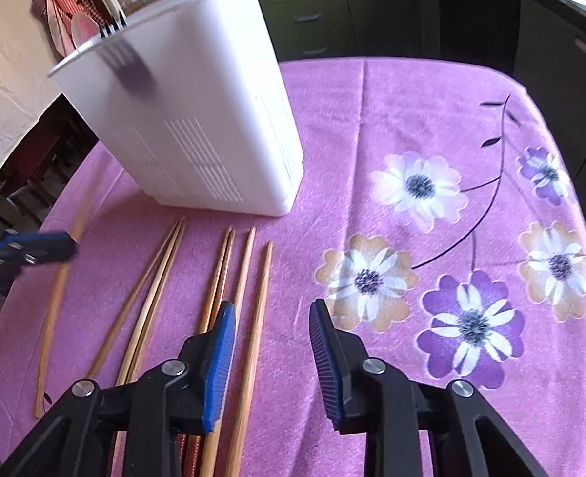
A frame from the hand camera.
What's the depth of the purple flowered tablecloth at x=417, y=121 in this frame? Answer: Maybe 24.4 cm.
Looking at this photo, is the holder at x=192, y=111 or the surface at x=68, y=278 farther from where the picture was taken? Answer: The surface at x=68, y=278.
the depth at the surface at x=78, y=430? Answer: Depth: 4.6 cm.
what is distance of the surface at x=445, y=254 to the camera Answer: 17.5 cm from the camera.
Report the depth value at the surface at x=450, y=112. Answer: Around 24.4 cm.
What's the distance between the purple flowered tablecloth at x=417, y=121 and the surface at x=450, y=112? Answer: That's roughly 4.1 cm.
